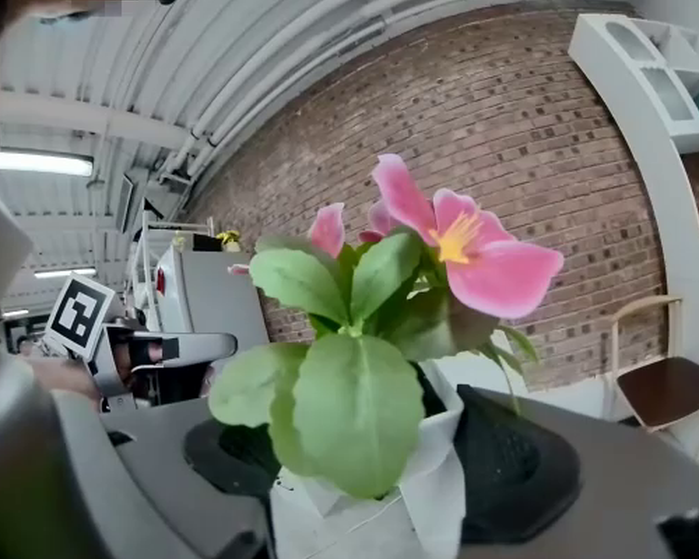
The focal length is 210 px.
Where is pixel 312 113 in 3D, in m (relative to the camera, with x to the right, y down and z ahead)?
(-0.285, -1.130, 1.244)

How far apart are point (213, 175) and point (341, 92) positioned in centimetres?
165.7

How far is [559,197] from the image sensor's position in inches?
23.30

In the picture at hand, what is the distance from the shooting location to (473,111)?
2.432 ft

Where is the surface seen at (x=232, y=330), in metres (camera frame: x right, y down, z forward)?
(-0.739, 0.315, 1.253)

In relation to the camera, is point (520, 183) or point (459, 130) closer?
point (520, 183)

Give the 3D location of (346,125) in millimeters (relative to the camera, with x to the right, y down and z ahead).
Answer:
(-45, -924, 1110)

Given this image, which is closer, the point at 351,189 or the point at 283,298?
the point at 283,298

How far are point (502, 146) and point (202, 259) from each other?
5.614ft

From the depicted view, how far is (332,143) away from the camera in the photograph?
1.17 meters

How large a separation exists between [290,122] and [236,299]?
1.31m

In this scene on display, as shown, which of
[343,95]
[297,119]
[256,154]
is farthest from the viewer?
[256,154]

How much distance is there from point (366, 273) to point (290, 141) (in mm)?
1670

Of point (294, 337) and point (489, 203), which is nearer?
point (489, 203)

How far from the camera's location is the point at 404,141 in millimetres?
936

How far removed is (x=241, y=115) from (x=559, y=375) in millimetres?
2553

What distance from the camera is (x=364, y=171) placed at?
3.500 feet

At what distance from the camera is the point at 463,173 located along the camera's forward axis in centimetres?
80.7

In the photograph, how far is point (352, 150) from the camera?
1.10 meters

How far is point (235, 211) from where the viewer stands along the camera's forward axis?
1.73 metres

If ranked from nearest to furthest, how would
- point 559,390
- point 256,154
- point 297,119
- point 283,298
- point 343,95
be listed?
point 283,298, point 559,390, point 343,95, point 297,119, point 256,154

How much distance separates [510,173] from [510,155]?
0.09 m

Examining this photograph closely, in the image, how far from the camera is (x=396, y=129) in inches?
37.52
